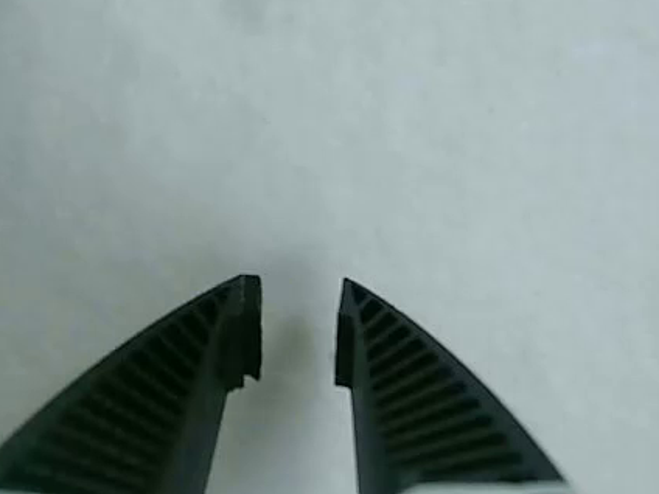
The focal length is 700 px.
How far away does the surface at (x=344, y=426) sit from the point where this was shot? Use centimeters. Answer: Maybe 15.1 centimeters.
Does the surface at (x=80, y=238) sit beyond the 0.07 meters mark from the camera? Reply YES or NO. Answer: YES.
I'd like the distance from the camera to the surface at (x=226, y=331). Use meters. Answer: Approximately 0.119 meters.
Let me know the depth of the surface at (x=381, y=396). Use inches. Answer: Approximately 4.0 inches.
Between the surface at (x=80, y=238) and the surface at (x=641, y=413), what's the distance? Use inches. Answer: I'd say 4.8 inches.
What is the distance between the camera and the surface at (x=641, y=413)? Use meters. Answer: Its depth is about 0.151 meters.
